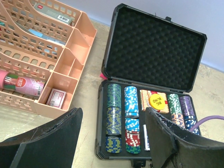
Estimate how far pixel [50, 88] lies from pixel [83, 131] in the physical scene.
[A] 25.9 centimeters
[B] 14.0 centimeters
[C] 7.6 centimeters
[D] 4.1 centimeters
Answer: B
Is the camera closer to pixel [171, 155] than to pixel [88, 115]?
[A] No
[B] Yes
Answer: B
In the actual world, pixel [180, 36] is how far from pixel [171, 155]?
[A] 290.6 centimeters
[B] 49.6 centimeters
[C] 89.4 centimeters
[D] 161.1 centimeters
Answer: B
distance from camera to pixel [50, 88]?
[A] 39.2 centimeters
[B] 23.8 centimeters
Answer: A
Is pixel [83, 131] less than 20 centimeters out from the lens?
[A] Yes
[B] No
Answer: B
